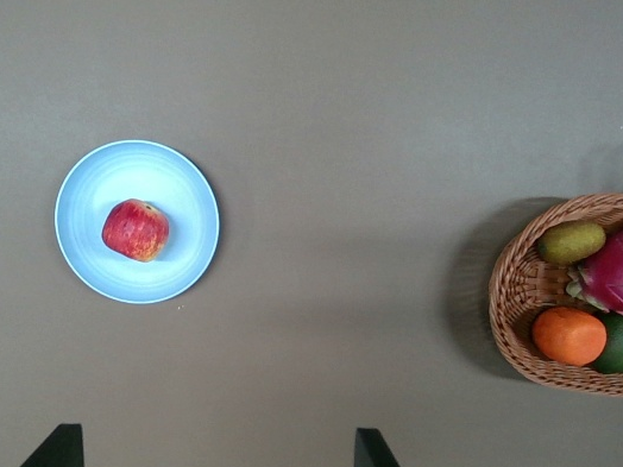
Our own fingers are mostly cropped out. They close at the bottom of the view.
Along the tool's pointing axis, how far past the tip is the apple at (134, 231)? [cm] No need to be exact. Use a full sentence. The approach depth from the fingertips to the apple at (134, 231) is about 36 cm.
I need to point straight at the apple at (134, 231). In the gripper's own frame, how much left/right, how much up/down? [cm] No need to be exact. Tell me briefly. Move 12 cm to the left and 9 cm up.
